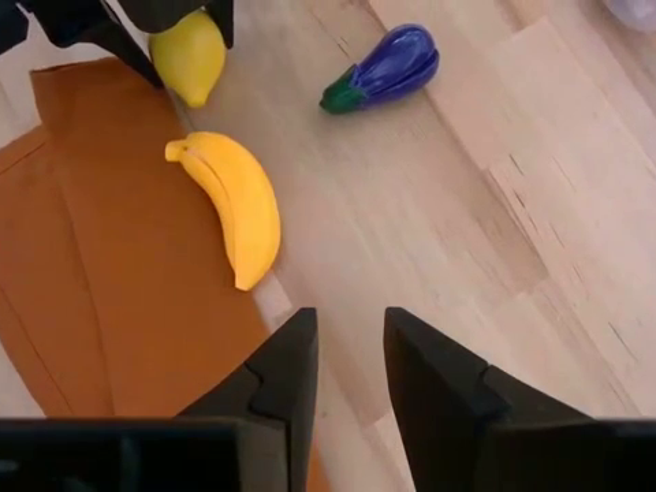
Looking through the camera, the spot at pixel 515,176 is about 27.3 centimetres away.
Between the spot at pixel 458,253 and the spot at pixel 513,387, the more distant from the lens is the spot at pixel 458,253.
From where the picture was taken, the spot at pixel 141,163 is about 26.4 centimetres away.
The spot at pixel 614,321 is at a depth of 26.0 centimetres.
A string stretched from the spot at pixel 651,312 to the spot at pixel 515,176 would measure 11.0 centimetres.
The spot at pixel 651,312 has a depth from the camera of 26.0 centimetres.
